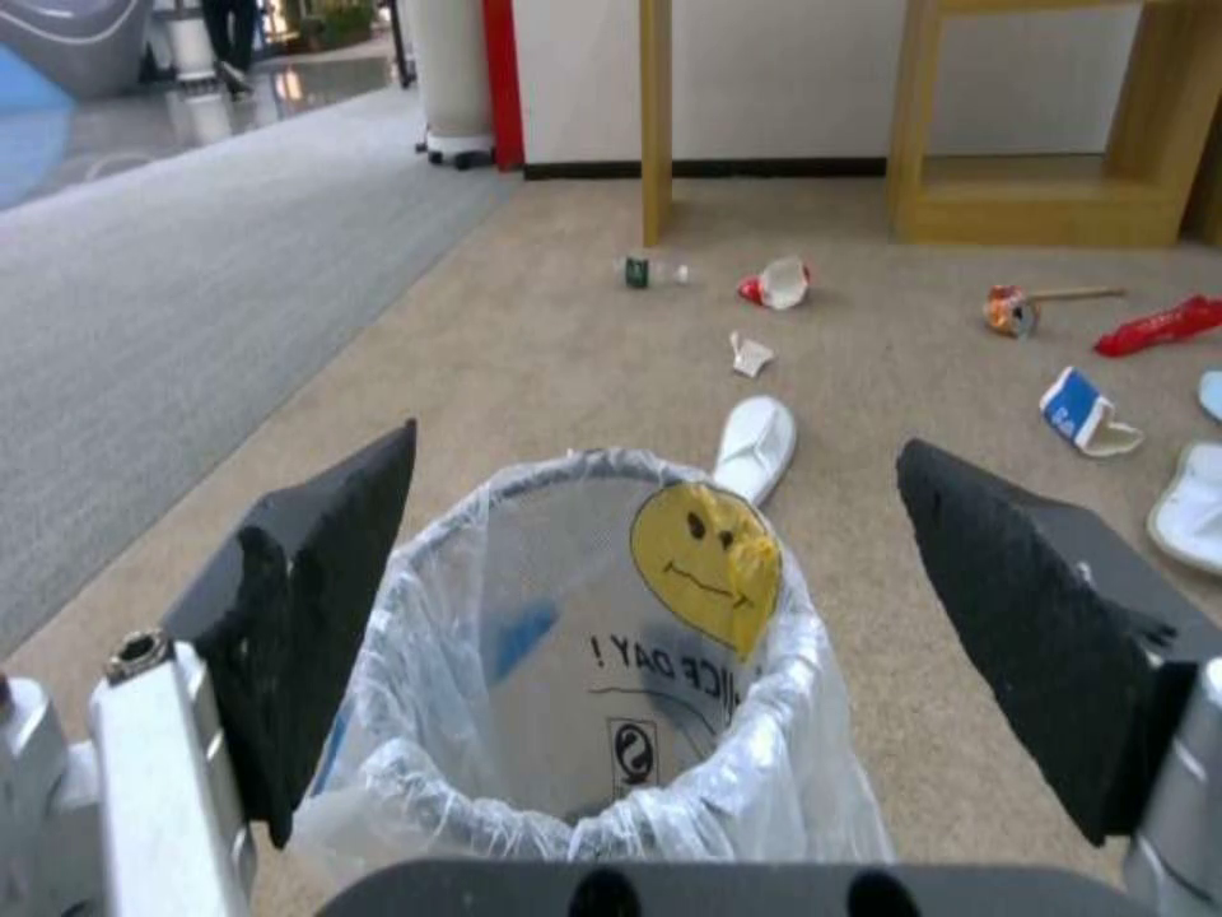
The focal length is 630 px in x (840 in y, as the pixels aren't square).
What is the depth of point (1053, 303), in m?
1.22
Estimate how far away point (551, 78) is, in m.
2.14
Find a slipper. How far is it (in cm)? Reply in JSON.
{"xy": [761, 431], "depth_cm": 90.3}
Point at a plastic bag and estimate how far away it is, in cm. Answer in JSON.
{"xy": [596, 676], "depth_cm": 48.5}
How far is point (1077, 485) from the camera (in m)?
0.82
